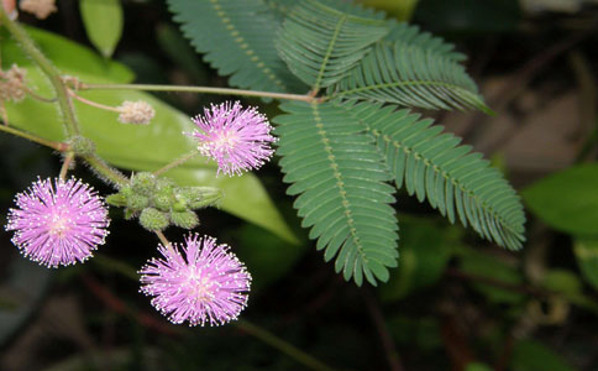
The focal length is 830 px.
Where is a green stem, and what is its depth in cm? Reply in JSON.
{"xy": [198, 90], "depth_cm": 15.9}
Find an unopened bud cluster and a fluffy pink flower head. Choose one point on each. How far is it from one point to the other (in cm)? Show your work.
Unopened bud cluster: at (163, 202), depth: about 14.1 cm
Fluffy pink flower head: at (197, 282), depth: about 13.9 cm
Difference across the image: about 1.5 cm
Depth difference = 14.1 - 13.9 = 0.2 cm
Straight-line distance = sqrt(difference across the image^2 + depth difference^2) = sqrt(1.5^2 + 0.2^2) = 1.5 cm
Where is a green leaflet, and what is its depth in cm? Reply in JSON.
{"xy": [445, 172], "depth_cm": 15.5}
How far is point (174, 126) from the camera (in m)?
0.194
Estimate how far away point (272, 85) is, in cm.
17.3
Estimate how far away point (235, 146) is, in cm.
14.8
